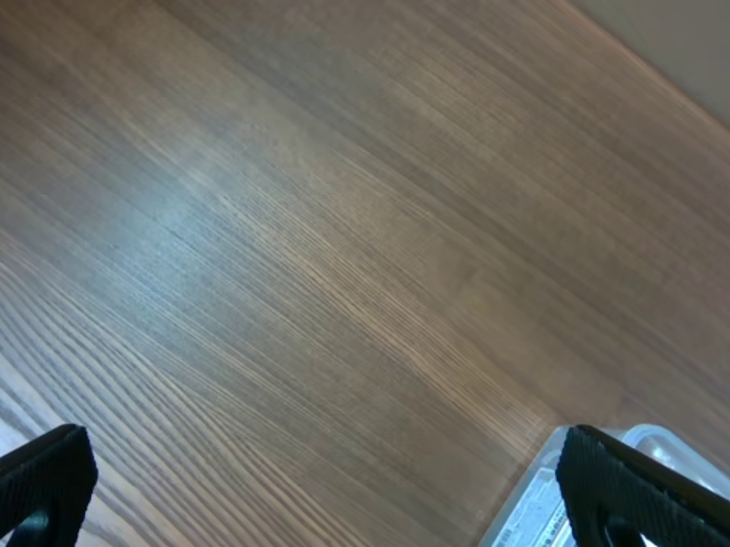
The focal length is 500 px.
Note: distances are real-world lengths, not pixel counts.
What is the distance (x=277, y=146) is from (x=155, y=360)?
0.20 metres

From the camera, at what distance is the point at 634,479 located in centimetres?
7.6

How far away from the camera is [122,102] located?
38.5cm

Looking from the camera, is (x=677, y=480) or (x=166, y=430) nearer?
(x=677, y=480)

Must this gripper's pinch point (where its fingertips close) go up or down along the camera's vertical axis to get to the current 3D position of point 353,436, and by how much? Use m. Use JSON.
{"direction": "down", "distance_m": 0.089}

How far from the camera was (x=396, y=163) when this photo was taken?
42.3 cm

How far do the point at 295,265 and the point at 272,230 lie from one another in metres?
0.03

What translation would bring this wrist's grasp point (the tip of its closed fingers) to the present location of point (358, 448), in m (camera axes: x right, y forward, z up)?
(0.002, 0.277, -0.098)

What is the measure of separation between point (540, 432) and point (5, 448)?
15.66 inches

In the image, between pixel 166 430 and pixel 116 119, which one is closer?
pixel 166 430

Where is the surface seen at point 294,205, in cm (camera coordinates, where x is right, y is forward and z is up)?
(-5.8, 39.7, 5.5)

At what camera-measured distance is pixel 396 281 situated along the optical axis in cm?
40.3

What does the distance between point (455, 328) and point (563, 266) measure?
0.373 ft

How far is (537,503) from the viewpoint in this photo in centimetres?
39.2

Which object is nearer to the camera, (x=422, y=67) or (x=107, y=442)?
(x=107, y=442)

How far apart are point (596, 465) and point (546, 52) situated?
0.48 metres

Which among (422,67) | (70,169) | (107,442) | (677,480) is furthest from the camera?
(422,67)

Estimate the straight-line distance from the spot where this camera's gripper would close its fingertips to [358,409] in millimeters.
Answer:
291

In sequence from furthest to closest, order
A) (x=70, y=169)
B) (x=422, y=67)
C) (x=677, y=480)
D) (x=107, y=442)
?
(x=422, y=67) → (x=70, y=169) → (x=107, y=442) → (x=677, y=480)

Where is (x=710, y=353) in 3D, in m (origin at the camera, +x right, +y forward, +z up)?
(0.301, 0.448, -0.070)

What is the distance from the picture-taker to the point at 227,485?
348 millimetres

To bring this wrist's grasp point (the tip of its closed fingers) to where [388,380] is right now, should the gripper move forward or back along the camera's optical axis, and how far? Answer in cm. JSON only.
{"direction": "forward", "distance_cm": 29.1}

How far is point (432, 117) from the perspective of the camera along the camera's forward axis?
1.437ft

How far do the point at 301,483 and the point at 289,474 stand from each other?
0.037ft

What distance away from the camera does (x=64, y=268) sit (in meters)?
0.35

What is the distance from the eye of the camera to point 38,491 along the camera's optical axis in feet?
0.24

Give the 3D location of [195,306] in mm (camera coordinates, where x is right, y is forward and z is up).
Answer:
(-129, 367, -25)
